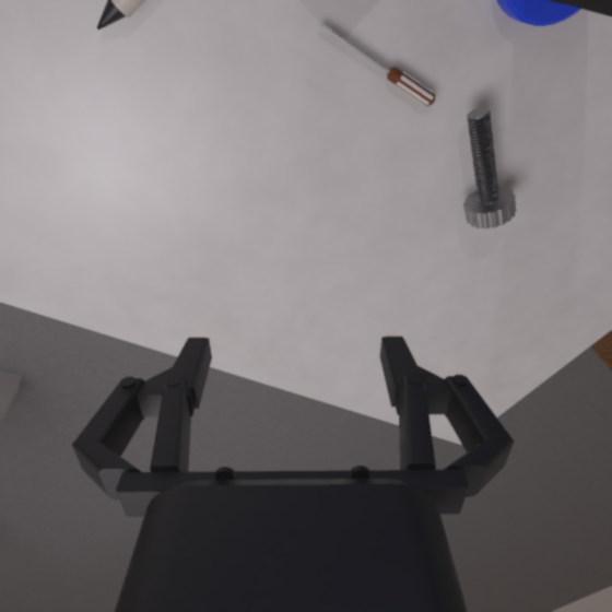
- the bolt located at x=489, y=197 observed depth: 16.9 inches
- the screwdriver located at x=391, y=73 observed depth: 14.5 inches
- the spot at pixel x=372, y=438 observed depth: 78.8 inches
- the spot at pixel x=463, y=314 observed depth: 22.5 inches
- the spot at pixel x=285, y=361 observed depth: 23.4 inches
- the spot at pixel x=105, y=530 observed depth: 90.2 inches
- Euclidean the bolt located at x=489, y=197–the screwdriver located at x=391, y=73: 5.9 inches
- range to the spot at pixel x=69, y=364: 59.9 inches
